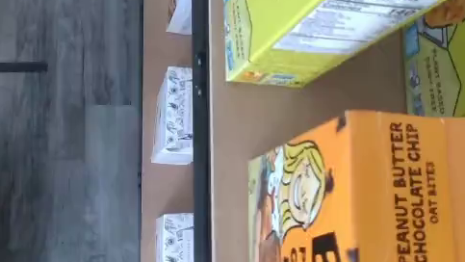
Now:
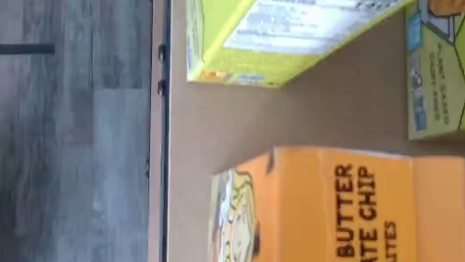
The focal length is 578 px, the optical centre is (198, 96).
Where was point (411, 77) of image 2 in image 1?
[409, 78]
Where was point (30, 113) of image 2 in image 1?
[23, 129]
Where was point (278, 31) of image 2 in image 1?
[322, 33]
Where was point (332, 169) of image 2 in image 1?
[388, 125]
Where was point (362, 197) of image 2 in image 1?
[409, 145]
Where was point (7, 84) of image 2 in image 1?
[1, 101]
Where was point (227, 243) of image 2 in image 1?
[284, 201]
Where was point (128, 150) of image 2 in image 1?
[119, 164]
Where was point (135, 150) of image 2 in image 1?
[125, 164]
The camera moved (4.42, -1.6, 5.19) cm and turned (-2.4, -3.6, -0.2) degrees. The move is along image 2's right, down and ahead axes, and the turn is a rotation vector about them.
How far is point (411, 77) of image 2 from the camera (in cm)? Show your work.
Match in image 1: (409, 78)
Lens distortion: small
Corrected for the turn = (409, 78) rotated by (2.4, 3.6, 0.2) degrees = (452, 54)
Disparity in x = 452 - 411 = 41 px
Pixels from centre = 452 - 198 = 254 px
Depth = (focal length × move right - pixels from centre × move ahead) / disparity = (578 × 4.42 - 254 × 5.19) / 41 = (2554.76 - 1318.26) / 41 = 1236.5 / 41 = 30.2 cm
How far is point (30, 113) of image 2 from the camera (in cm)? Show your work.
Match in image 1: (23, 129)
Lens distortion: small
Corrected for the turn = (23, 129) rotated by (2.4, 3.6, 0.2) degrees = (62, 104)
Disparity in x = 62 - 30 = 32 px
Pixels from centre = 62 - 198 = -136 px
Depth = (focal length × move right - pixels from centre × move ahead) / disparity = (578 × 4.42 - (-136) × 5.19) / 32 = (2554.76 - (-705.84)) / 32 = 3260.6 / 32 = 101.9 cm
